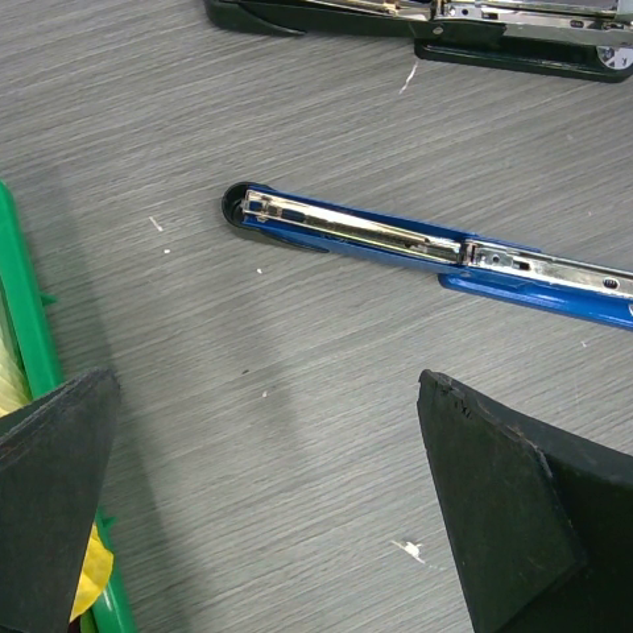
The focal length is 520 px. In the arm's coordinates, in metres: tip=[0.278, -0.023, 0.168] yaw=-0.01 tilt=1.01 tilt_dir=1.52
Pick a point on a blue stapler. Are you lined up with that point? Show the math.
Blue stapler: pixel (475, 264)
Where the gripper would land if lowered straight down: (250, 386)
Error right in the picture: about 0.127 m
Error up in the picture: about 0.069 m
Picture right, in the arm's axes = (cos(yaw), sin(yaw)) = (cos(-0.01), sin(-0.01)) = (1.000, -0.010)
Picture up, in the arm's axes = (-sin(yaw), cos(yaw)) = (0.010, 1.000)
Move = error right * picture right + error up * picture up = 0.127 * (1.000, -0.010) + 0.069 * (0.010, 1.000) = (0.128, 0.068) m
New position = tip + move = (0.278, -0.023) + (0.128, 0.068) = (0.406, 0.045) m
Distance to move = sqrt(0.128^2 + 0.068^2) = 0.145 m
Lined up (within 0.02 m)? 0.145 >= 0.02, so no
